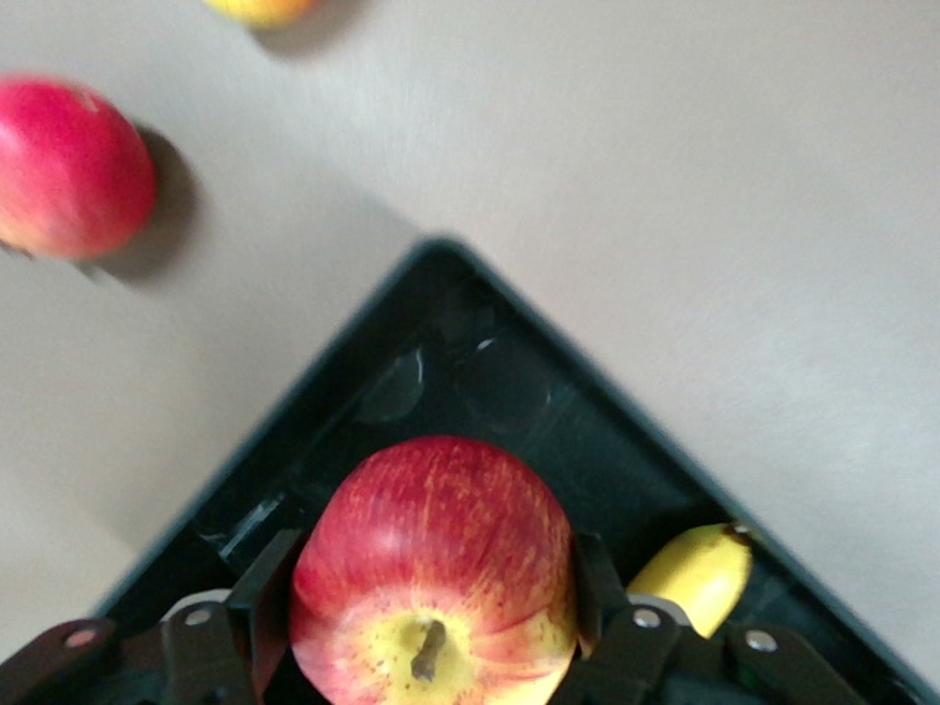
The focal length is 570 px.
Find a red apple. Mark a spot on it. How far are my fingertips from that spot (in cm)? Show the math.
Where the fingertips would meet: pixel (439, 574), depth ≈ 16.4 cm
Red apple: pixel (434, 536), depth ≈ 12.4 cm
Forward = object depth − fingertip depth = 12.4 − 16.4 = -4.0 cm
Right of the fingertips ≈ 0.1 cm
Down from the fingertips ≈ -2.3 cm
Distance = √(forward² + right² + down²) = √((-4.0)² + 0.1² + (-2.3)²) = 4.6 cm
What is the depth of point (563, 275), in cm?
28.0
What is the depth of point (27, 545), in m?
0.347
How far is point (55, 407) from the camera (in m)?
0.329
